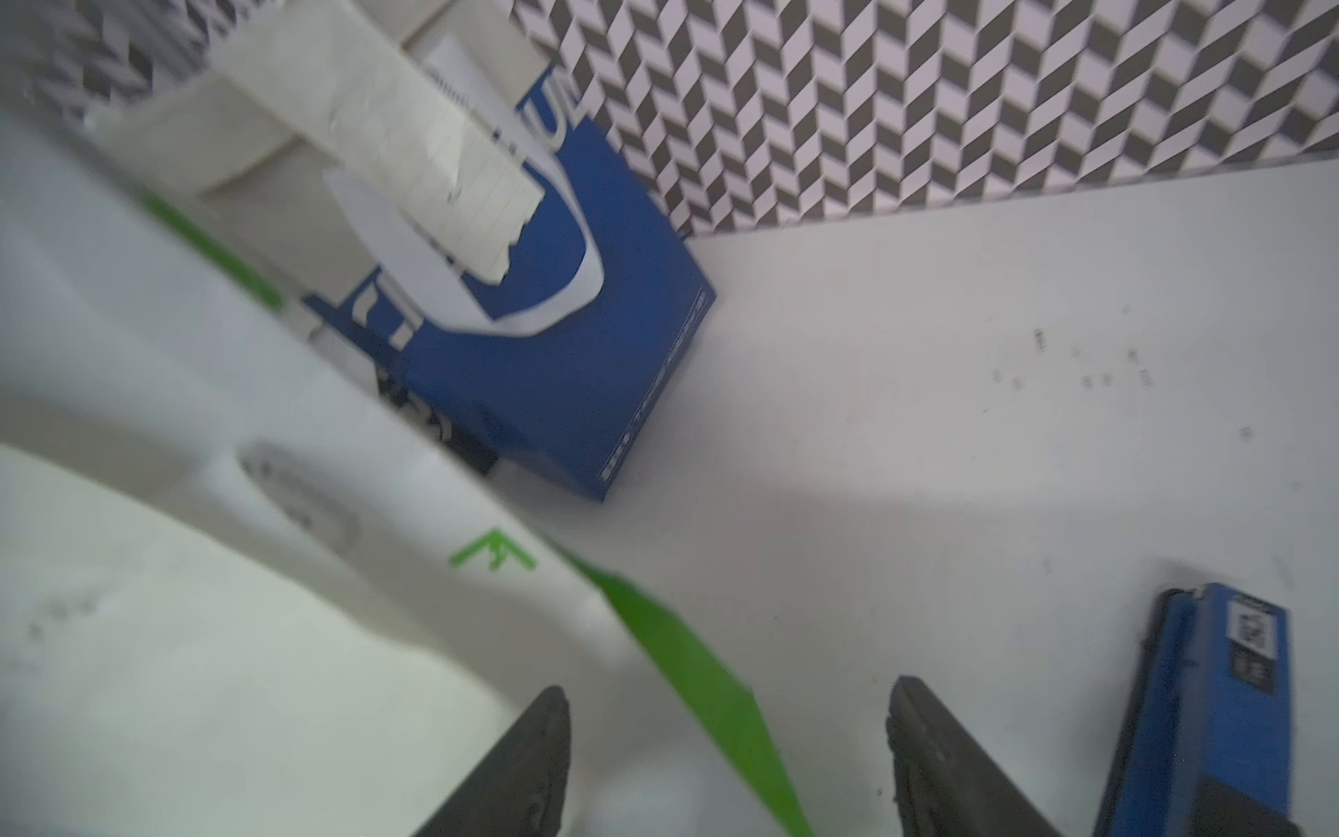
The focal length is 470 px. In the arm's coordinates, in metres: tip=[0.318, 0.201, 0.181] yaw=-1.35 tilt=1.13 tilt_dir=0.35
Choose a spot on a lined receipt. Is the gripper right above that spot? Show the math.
Lined receipt: at (309, 59)
Where the gripper would land: (799, 767)
Offset right in the image: about -0.178 m
Offset up in the image: about 0.252 m
Image right, in the arm's axes = (cos(yaw), sin(yaw)) = (cos(-1.35), sin(-1.35)) = (0.219, -0.976)
Image up, in the arm's axes = (-sin(yaw), cos(yaw)) = (0.976, 0.219)
Move = offset right * image right + offset up * image up = -0.178 * (0.219, -0.976) + 0.252 * (0.976, 0.219) = (0.207, 0.229) m
Target = tip + move = (0.318, 0.201) + (0.207, 0.229) = (0.525, 0.430) m
Distance to move = sqrt(0.207^2 + 0.229^2) = 0.309 m
Lined up (within 0.02 m)? 0.309 >= 0.02, so no
